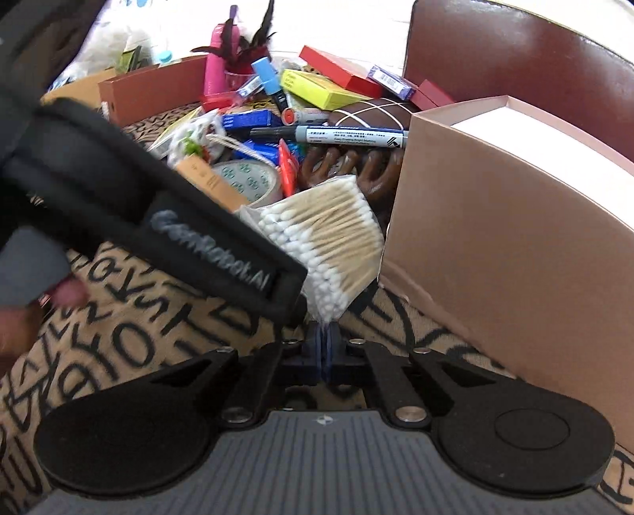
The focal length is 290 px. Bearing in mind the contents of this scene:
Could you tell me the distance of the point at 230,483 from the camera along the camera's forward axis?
0.121 feet

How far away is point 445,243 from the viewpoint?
5.72 inches

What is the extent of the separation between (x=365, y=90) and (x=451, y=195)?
0.747 ft

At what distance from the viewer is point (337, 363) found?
92 millimetres

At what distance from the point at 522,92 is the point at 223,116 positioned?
0.350 metres

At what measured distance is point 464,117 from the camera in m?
0.173

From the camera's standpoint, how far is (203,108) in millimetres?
410

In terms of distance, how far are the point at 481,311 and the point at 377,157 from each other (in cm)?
14.0

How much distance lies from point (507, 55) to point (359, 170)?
0.845 feet

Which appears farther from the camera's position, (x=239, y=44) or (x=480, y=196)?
(x=239, y=44)

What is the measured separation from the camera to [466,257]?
138 millimetres

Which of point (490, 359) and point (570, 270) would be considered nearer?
point (570, 270)

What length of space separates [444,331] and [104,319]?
0.753 ft

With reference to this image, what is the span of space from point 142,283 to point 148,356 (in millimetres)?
66

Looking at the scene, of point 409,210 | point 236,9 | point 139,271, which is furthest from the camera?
point 236,9

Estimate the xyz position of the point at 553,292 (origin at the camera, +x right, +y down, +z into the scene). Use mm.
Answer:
(111, 16, 106)

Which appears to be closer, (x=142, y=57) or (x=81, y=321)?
(x=81, y=321)

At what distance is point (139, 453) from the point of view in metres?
0.038

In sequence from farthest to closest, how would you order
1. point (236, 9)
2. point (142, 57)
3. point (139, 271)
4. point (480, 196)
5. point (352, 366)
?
1. point (142, 57)
2. point (236, 9)
3. point (139, 271)
4. point (480, 196)
5. point (352, 366)

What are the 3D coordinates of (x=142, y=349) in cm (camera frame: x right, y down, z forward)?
(-10.7, 5.6, 15.3)

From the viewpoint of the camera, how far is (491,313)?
14.2cm

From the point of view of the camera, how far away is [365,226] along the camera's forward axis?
7.12 inches

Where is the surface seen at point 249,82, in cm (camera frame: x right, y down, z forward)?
(-8.9, -22.5, 32.8)
